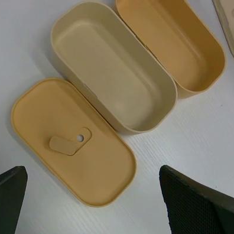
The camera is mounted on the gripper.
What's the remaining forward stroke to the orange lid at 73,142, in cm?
The orange lid at 73,142 is 12.1 cm ahead.

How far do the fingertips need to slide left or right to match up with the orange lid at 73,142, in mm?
24 mm left.

